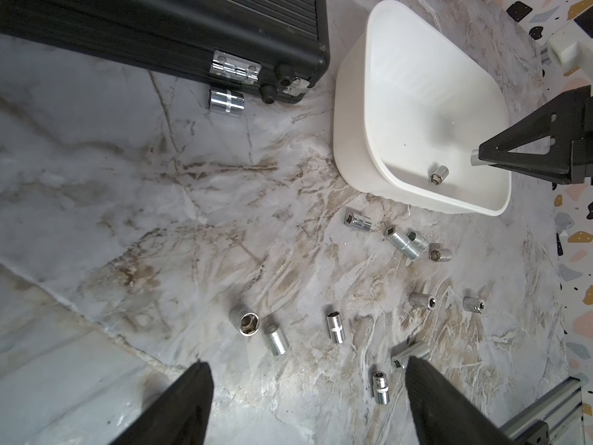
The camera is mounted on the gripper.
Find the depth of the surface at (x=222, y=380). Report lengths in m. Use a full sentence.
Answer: The estimated depth of the surface at (x=222, y=380) from the camera is 0.193 meters.
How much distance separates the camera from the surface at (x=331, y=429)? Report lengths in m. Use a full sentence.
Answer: The surface at (x=331, y=429) sits 0.230 meters from the camera.
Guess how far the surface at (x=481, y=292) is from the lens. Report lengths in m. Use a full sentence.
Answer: From the viewpoint of this photo, the surface at (x=481, y=292) is 0.368 meters away.
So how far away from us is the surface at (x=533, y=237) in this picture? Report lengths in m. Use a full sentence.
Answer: The surface at (x=533, y=237) has a depth from the camera of 0.469 meters.
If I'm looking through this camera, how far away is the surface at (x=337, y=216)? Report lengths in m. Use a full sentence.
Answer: From where the picture was taken, the surface at (x=337, y=216) is about 0.257 meters away.
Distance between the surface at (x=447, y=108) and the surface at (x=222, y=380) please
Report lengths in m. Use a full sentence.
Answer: Measured point to point, the surface at (x=447, y=108) and the surface at (x=222, y=380) are 0.405 meters apart.
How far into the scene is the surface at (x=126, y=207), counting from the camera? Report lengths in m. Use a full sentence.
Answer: The estimated depth of the surface at (x=126, y=207) from the camera is 0.178 meters.
